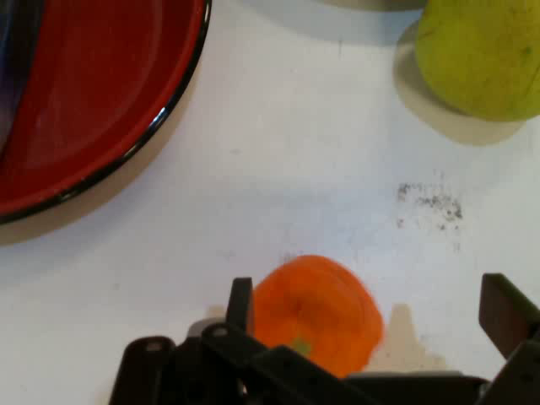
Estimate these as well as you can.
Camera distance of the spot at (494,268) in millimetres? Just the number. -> 259
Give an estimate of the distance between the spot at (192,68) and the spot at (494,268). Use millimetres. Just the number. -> 179
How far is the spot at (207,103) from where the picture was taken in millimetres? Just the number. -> 276
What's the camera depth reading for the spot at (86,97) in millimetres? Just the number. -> 271
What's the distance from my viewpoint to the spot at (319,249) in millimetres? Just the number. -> 261
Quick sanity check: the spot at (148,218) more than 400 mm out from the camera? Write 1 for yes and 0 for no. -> 0
